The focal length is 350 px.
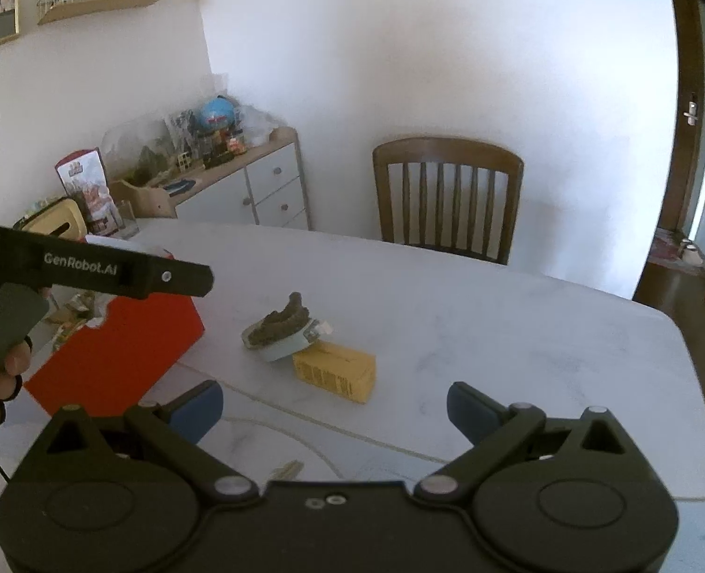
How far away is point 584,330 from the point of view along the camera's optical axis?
33.1 centimetres

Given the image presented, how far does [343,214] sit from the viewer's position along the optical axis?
1302mm

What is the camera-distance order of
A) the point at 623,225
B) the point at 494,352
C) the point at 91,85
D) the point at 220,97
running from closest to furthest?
the point at 494,352, the point at 91,85, the point at 623,225, the point at 220,97

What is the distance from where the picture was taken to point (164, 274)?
0.17m

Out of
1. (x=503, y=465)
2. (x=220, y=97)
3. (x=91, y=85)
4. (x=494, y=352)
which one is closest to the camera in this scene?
(x=503, y=465)

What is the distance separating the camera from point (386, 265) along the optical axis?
0.47m

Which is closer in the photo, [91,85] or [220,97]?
[91,85]

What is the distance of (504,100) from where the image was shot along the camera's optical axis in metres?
0.85

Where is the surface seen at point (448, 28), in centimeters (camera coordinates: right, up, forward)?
(28.4, 74.5, 77.7)

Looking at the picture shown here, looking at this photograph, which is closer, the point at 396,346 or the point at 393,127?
the point at 396,346

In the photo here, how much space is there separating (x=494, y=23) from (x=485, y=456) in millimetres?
1082

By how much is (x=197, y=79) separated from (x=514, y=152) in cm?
115.1

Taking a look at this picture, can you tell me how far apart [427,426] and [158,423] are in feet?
0.79

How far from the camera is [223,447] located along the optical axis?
0.27 meters

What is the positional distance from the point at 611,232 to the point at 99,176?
147.4 cm

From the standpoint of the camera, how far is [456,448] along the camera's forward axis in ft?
0.82

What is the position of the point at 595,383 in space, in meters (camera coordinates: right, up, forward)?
(0.241, -0.091, 0.274)

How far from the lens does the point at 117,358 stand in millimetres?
280

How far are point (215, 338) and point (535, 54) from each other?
3.421 ft

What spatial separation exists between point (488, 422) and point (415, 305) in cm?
30.5

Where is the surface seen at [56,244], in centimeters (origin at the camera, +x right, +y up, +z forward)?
(-12.1, 1.9, 10.5)

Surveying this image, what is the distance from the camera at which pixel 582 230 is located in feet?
3.15

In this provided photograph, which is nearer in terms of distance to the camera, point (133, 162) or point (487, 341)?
point (487, 341)
